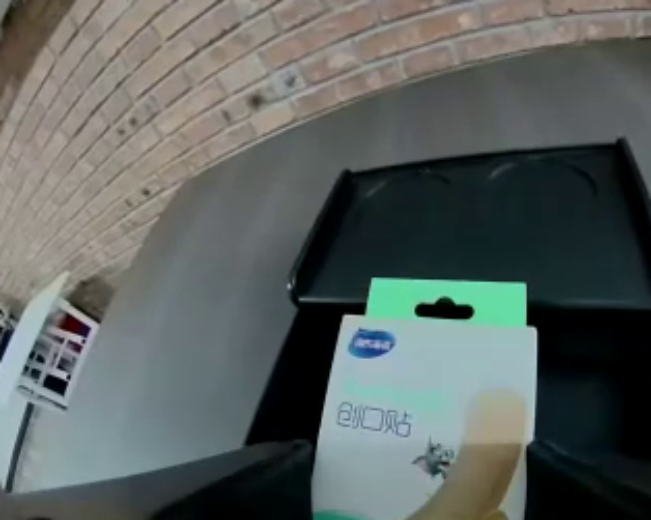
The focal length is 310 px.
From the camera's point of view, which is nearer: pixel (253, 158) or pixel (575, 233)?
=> Pixel (575, 233).
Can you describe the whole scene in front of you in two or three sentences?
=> My gripper is at a white box with a green hanging tab, Chinese text and a picture of a finger wearing a bandage. Behind it is a black tray-like object on a smooth grey surface. A light brick wall curves across the top of the view, and a white object with compartments is at the left edge.
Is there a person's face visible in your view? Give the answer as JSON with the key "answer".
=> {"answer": "no"}
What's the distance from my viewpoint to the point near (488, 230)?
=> Approximately 18.0 cm.
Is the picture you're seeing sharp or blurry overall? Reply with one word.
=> Blurry
